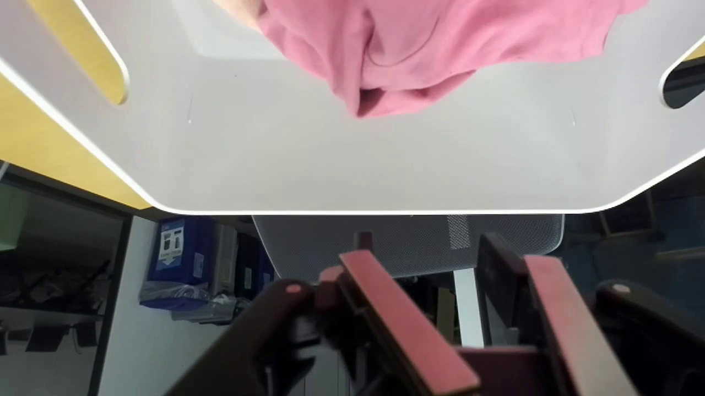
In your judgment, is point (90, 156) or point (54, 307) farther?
point (54, 307)

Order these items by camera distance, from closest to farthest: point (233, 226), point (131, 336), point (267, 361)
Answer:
point (267, 361) → point (131, 336) → point (233, 226)

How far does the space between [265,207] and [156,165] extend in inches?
4.40

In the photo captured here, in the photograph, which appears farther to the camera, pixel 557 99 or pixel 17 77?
pixel 557 99

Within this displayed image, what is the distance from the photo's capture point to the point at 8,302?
3615 millimetres

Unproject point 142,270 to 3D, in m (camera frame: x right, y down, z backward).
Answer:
(-1.756, 0.588, -3.347)

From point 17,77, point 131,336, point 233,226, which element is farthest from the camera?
point 233,226

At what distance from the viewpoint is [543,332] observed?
4.13 inches

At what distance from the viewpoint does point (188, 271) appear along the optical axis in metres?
3.13

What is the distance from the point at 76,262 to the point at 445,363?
197.78 inches

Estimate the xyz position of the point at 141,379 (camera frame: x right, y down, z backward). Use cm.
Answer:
(-162.2, 136.6, -307.6)

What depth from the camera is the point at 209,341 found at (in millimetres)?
3619

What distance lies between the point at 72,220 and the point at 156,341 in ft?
3.97

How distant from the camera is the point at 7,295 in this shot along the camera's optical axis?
11.925ft

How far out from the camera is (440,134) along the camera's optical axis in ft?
1.35

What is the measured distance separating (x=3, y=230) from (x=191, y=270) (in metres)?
1.17

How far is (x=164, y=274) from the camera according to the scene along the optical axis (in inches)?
126.49

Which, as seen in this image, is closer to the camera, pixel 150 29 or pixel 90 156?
pixel 150 29

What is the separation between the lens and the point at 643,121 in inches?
12.42

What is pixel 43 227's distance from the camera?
3372mm

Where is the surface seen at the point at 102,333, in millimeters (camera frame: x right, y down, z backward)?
(-1877, 996, -3009)

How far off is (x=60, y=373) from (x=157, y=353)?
1474mm

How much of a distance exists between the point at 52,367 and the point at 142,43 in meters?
4.82
